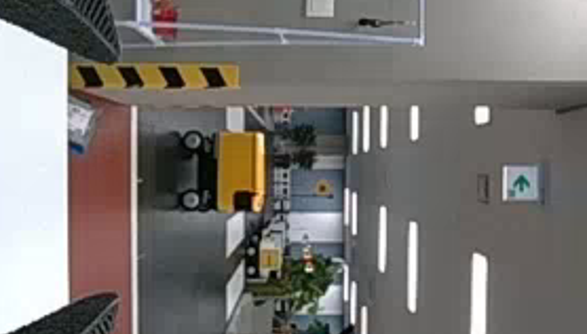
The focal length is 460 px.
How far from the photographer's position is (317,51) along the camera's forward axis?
2045 millimetres

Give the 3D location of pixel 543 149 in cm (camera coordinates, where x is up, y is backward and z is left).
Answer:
(11.9, -301.1, -166.6)

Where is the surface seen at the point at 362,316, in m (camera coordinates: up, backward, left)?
(-3.110, -9.442, -1.431)

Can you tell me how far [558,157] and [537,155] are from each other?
25.3 cm

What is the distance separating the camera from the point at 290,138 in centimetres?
1040.8

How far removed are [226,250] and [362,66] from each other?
5.206 meters

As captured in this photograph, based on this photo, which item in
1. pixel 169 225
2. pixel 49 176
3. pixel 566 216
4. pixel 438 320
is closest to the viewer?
pixel 49 176

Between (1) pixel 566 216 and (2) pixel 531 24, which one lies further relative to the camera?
(1) pixel 566 216

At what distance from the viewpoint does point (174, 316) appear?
398.2cm

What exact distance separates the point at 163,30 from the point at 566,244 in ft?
8.454

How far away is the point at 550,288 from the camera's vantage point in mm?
2912

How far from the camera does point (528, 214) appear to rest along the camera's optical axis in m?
3.213

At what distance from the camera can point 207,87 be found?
2132 millimetres

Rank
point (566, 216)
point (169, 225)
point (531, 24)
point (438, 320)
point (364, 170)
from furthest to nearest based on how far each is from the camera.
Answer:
point (364, 170) → point (438, 320) → point (169, 225) → point (566, 216) → point (531, 24)

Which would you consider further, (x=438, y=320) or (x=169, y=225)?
(x=438, y=320)

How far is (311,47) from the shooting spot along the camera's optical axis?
204.6 centimetres

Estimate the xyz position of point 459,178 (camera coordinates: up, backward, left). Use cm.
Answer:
(-12.1, -465.5, -169.7)

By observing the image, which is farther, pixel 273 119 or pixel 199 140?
pixel 273 119

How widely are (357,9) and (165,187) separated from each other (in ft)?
7.630

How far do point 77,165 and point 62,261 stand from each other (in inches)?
73.49

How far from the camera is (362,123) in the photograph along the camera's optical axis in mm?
9866

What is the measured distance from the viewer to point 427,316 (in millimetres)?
5673

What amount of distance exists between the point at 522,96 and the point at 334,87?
3.346 feet
